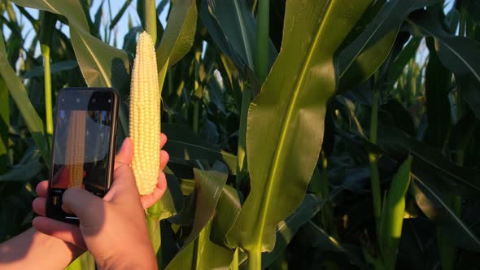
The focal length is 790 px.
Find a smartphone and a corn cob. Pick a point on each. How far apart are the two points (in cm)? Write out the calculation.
Smartphone: at (81, 145), depth: about 87.9 cm
Corn cob: at (146, 116), depth: about 89.9 cm
Gap in the image plane: about 7.7 cm
Depth gap = 89.9 - 87.9 = 2.0 cm
Straight-line distance = sqrt(gap in the image plane^2 + depth gap^2) = sqrt(7.7^2 + 2.0^2) = 8.0 cm
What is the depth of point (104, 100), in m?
0.882
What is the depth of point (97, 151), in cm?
86.8
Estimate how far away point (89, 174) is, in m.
0.860
